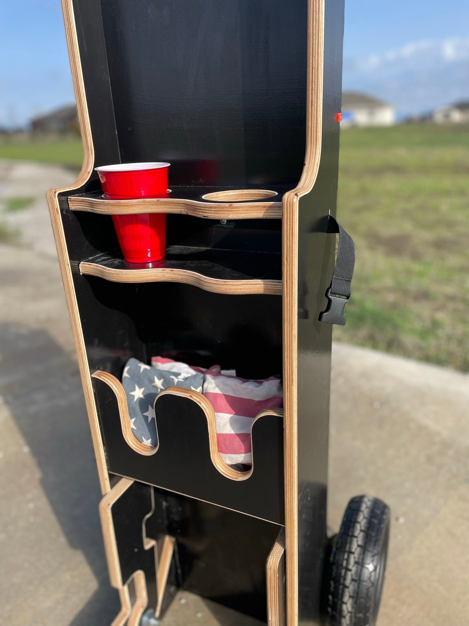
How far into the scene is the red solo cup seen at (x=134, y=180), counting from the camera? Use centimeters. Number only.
86.9
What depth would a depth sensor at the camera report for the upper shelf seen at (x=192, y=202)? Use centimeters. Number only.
82.6
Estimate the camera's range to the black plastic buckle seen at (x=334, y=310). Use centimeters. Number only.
89.5
